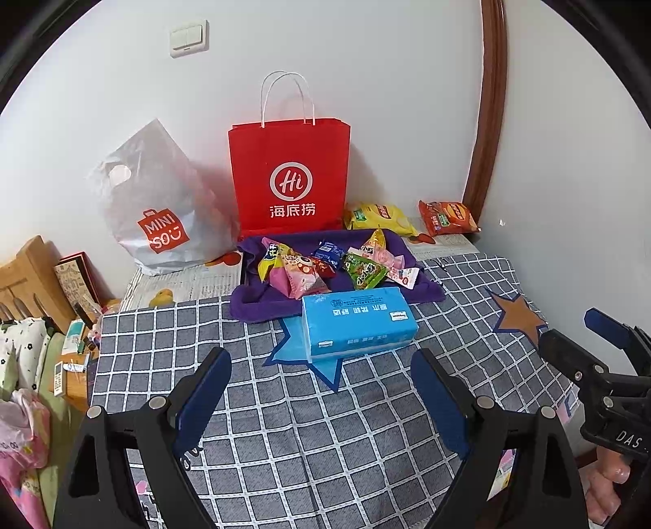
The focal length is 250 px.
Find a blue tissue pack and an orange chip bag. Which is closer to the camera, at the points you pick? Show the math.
Blue tissue pack: at (374, 320), depth ≈ 33.4 cm
Orange chip bag: at (442, 217), depth ≈ 62.9 cm
Depths: 33.4 < 62.9
Closer to the camera: blue tissue pack
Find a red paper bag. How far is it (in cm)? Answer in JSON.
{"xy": [290, 168], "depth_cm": 44.4}
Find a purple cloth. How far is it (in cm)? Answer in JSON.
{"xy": [249, 294], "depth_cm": 40.8}
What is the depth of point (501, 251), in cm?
62.3
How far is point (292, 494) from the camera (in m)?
0.206
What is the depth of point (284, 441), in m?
0.255
